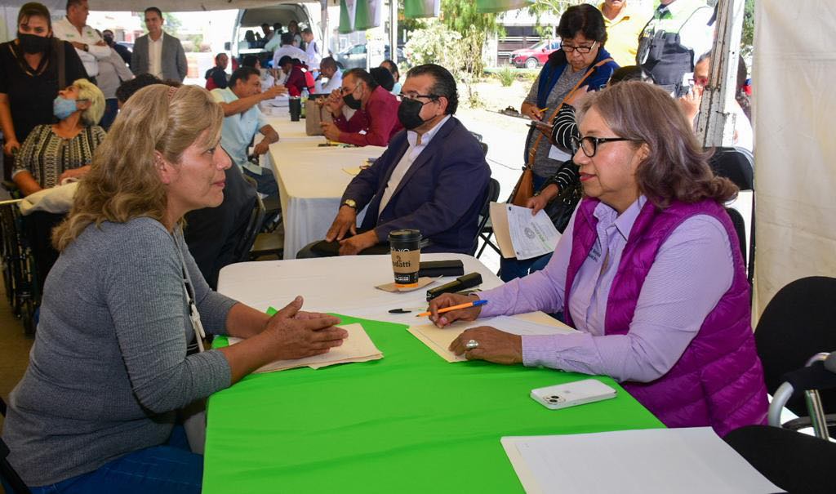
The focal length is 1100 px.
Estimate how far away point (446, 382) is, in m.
2.10
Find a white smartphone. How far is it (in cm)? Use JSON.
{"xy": [572, 393], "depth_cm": 205.0}
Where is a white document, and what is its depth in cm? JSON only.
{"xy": [455, 329], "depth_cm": 233.6}
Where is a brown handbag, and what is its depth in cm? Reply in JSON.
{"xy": [528, 174], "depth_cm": 377.5}
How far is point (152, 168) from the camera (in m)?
2.18
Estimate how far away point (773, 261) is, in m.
3.09
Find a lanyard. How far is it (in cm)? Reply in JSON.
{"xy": [190, 300], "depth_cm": 224.2}
